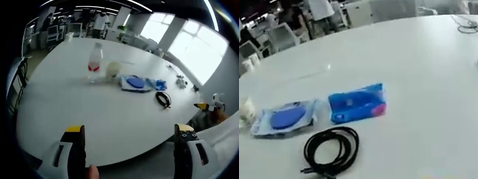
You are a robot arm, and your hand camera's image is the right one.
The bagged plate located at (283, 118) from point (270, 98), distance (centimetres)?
Somewhere around 19.6 cm.
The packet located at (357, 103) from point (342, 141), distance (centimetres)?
Somewhere around 10.5 cm.
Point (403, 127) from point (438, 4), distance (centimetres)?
Somewhere around 208.2 cm.
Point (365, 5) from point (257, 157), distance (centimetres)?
Somewhere around 318.1 cm.
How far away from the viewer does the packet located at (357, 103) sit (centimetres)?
It's 37.8 cm away.
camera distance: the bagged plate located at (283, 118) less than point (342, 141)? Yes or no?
no
